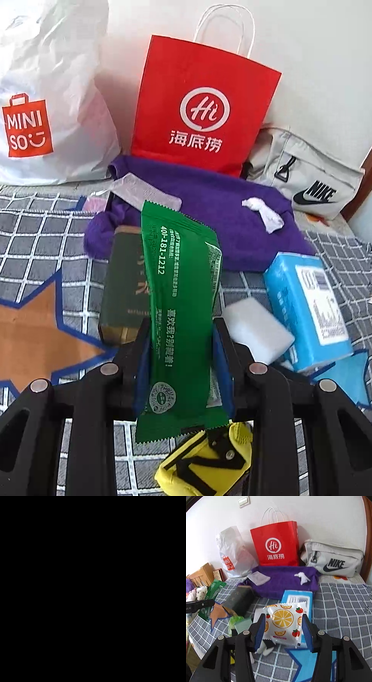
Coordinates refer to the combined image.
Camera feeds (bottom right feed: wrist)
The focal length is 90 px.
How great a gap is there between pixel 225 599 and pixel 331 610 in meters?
0.479

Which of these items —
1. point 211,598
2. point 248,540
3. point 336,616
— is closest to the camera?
point 211,598

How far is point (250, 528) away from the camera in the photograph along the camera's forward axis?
47.2 cm

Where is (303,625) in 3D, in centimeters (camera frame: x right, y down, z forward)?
(3.0, 4.6, 10.0)

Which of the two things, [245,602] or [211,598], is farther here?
[245,602]

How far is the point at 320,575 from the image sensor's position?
41.6 cm

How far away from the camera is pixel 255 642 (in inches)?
2.54

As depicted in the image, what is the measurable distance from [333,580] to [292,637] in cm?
38.0

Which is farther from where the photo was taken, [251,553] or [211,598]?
[251,553]

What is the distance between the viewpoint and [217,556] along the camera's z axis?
2.280 ft

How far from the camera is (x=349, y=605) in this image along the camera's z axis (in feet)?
0.807

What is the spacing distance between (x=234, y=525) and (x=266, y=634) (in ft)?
2.358

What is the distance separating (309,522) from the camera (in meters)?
0.376

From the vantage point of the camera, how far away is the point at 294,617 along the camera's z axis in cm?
11.2

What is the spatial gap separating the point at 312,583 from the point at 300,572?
99 mm

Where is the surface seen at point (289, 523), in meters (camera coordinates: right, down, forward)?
(0.042, -0.302, 0.323)

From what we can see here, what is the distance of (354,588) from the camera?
0.299 meters
